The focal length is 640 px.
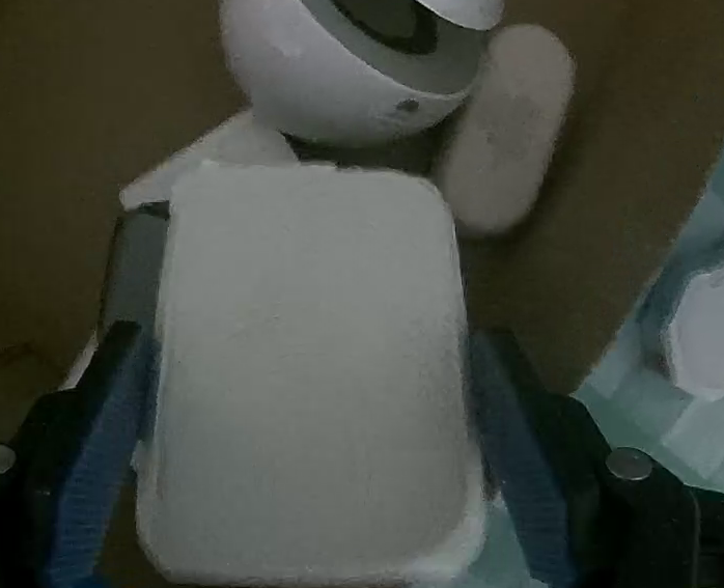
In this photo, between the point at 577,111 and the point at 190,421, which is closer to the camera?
the point at 190,421

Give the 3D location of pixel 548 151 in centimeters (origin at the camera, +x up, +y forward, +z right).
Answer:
(4.5, 20.2, 6.2)

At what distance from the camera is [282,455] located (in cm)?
11.6

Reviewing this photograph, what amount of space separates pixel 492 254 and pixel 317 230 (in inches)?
3.95

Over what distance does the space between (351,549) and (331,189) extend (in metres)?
0.074

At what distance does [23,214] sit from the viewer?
21.9cm

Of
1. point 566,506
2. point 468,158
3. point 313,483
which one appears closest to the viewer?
point 566,506

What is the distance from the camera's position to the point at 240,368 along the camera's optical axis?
0.121 m

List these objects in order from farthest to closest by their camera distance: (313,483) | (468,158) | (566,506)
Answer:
(468,158) → (313,483) → (566,506)

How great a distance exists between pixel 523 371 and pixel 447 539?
1.37 inches

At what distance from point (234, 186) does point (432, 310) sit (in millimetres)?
49

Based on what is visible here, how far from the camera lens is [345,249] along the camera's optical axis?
13.2 centimetres

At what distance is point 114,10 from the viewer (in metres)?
0.207

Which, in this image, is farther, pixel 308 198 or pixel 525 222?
pixel 525 222

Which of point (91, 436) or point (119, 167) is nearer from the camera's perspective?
point (91, 436)

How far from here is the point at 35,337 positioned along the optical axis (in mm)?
225

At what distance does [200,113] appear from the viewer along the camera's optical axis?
21.5cm

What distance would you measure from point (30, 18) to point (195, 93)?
7.6cm

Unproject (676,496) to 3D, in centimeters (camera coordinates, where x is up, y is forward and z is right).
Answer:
(-2.9, 7.6, 4.2)

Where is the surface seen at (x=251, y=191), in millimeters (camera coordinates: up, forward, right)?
(22, 135, -24)

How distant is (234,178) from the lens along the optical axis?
5.32 inches

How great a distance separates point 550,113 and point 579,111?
24 mm

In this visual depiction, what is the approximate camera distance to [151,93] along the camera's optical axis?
21.3 cm
